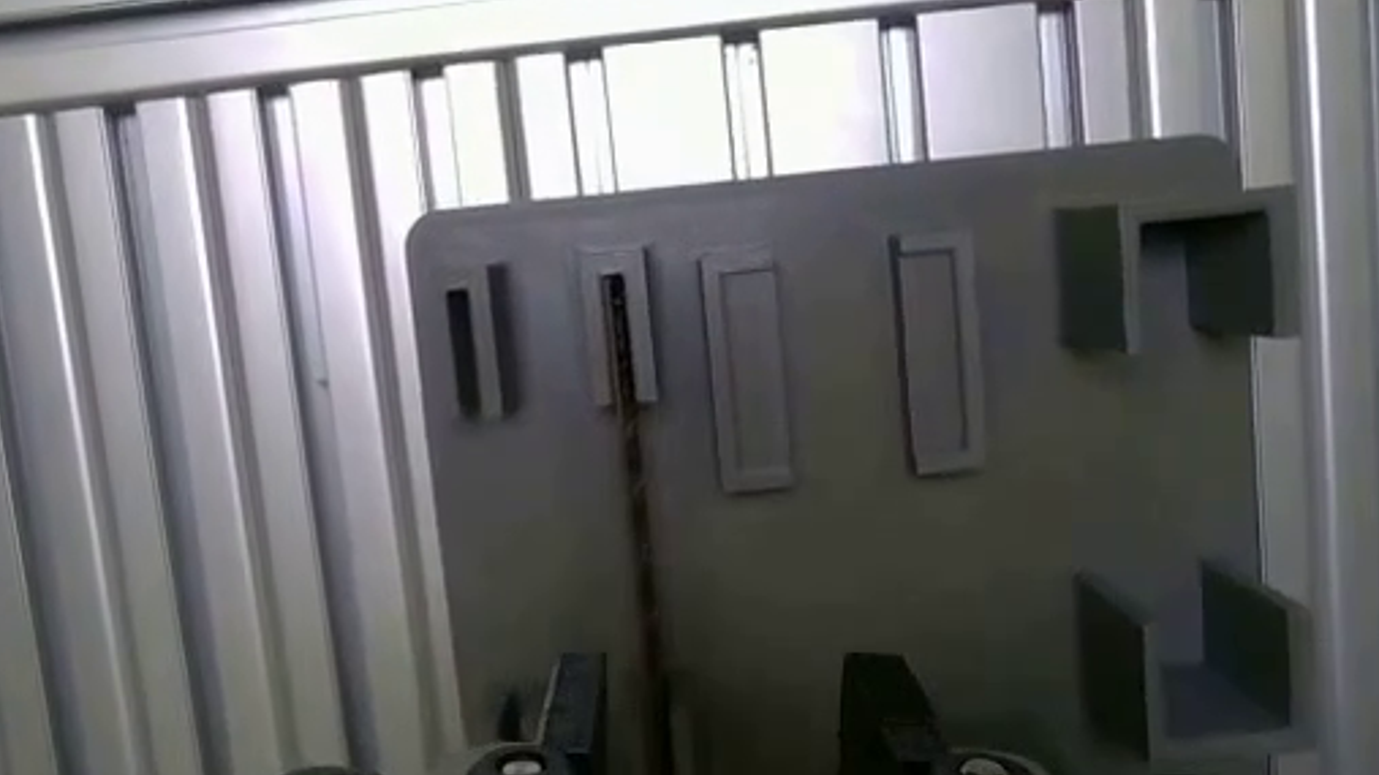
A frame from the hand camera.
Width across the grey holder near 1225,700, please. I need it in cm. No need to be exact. 5 centimetres
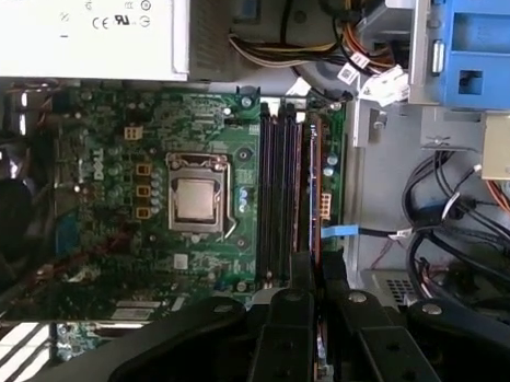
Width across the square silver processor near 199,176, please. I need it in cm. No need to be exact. 5 centimetres
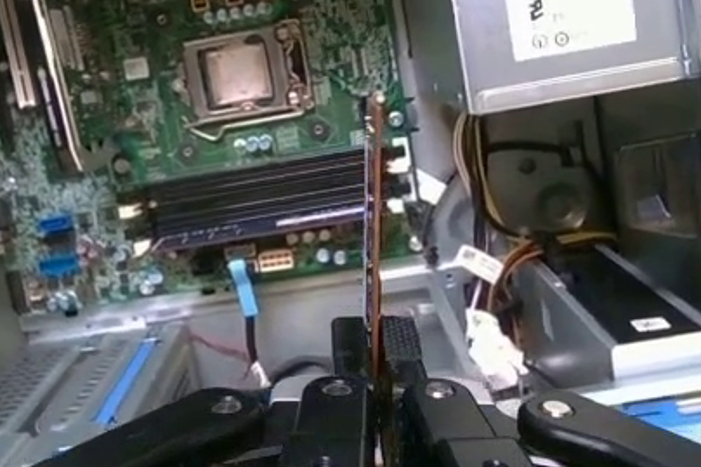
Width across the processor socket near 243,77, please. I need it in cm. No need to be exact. 7 centimetres
